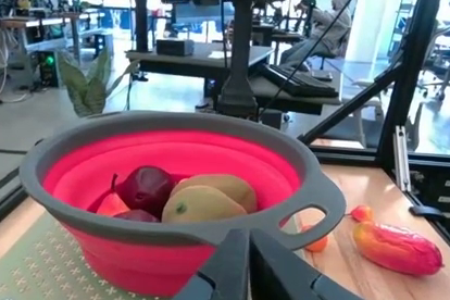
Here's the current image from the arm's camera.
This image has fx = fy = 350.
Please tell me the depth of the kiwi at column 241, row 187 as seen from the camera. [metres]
Approx. 0.269 m

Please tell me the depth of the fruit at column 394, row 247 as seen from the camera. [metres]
Approx. 0.489 m

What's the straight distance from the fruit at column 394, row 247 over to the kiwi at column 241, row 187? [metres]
Approx. 0.332 m

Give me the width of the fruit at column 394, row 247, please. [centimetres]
Approx. 5.9 cm

